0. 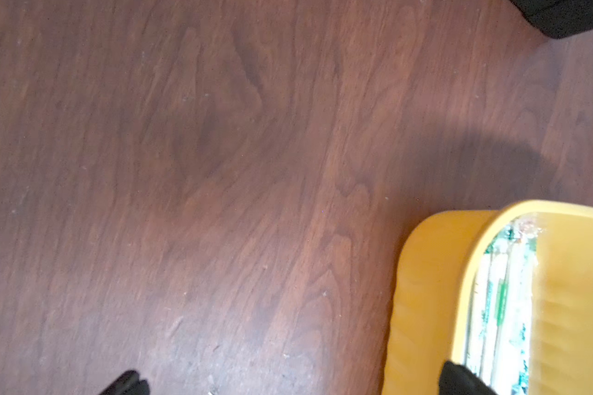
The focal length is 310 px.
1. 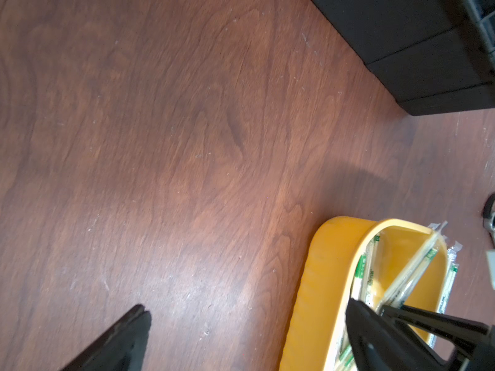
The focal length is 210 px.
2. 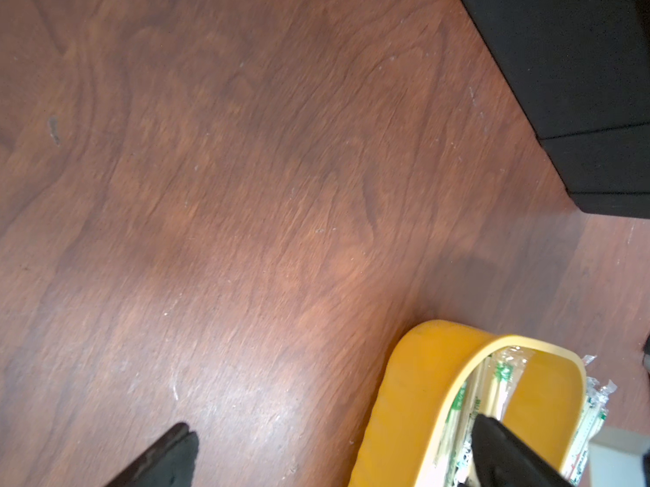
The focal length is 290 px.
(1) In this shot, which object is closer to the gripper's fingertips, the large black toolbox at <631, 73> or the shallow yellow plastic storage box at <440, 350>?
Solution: the shallow yellow plastic storage box
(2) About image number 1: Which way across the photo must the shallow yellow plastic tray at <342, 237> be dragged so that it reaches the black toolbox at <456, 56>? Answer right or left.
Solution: right
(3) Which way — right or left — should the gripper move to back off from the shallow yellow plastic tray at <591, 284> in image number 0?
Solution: left
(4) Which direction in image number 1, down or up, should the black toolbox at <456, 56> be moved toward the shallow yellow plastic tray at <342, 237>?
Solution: down
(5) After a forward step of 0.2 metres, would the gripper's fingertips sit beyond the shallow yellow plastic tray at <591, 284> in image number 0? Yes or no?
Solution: yes
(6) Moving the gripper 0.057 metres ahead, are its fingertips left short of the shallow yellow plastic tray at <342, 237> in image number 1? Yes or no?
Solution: yes
